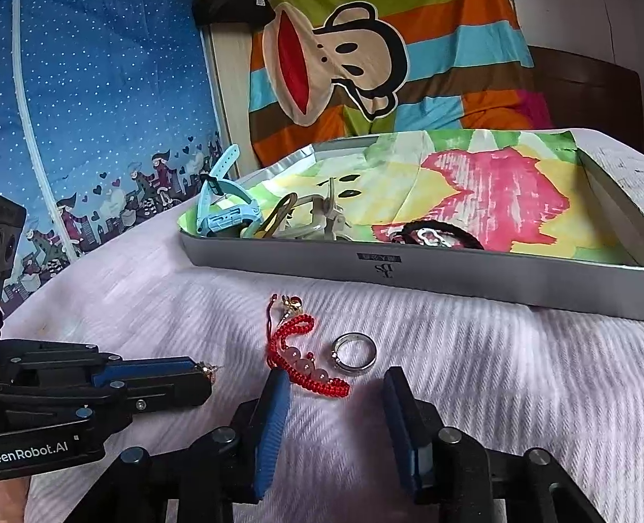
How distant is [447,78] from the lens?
1.049 meters

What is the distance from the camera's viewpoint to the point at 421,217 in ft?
0.744

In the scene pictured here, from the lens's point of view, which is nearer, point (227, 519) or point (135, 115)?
point (227, 519)

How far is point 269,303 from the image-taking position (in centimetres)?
17.3

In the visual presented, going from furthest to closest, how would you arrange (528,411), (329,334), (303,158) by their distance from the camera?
(303,158)
(329,334)
(528,411)

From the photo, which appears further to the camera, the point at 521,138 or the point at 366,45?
the point at 366,45

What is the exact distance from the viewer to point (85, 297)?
0.200m

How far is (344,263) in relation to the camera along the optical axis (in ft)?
0.549

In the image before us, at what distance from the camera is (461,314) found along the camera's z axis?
0.414 ft

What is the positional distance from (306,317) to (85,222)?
841 millimetres

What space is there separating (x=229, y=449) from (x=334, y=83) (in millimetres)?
1364

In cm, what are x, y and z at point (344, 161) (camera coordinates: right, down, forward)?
(2.7, -12.5, 37.4)

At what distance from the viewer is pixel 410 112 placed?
1.100 m

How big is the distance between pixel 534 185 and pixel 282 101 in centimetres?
124.3

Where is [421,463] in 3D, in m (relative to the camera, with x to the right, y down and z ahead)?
(0.025, 0.049, 0.062)

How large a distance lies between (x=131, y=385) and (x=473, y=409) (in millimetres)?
133

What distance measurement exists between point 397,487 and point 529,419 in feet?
0.163

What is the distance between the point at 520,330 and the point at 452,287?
1.62 inches

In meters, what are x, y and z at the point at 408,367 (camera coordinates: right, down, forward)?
(0.035, 0.042, 0.116)

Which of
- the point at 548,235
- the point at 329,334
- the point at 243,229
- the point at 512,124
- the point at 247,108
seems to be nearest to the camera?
the point at 329,334

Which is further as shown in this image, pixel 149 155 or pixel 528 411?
pixel 149 155

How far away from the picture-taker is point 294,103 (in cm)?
121.1

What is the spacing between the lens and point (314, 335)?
144 mm
